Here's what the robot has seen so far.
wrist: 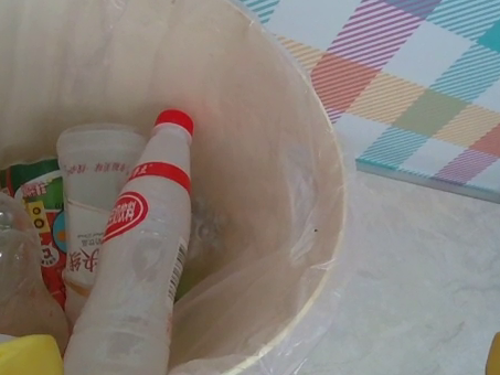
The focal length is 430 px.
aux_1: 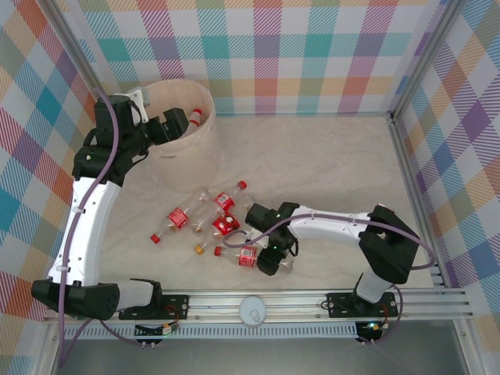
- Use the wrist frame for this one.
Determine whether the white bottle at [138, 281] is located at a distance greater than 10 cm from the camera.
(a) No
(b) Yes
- (b) Yes
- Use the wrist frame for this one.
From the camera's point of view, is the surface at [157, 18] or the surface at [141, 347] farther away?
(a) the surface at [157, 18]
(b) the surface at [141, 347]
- (a) the surface at [157, 18]
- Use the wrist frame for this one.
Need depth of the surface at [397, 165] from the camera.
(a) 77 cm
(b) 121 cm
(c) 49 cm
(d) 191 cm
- (a) 77 cm
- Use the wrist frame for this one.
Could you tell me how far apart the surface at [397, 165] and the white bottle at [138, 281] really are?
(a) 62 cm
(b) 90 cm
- (a) 62 cm
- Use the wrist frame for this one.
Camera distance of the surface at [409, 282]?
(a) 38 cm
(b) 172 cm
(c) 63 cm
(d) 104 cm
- (c) 63 cm
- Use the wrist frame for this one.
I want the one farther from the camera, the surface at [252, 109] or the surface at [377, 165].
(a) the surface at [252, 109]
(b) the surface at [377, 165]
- (b) the surface at [377, 165]
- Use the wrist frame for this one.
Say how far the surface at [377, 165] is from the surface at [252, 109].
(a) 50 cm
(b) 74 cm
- (a) 50 cm
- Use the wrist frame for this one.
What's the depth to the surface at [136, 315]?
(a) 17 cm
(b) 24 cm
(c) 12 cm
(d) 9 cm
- (b) 24 cm
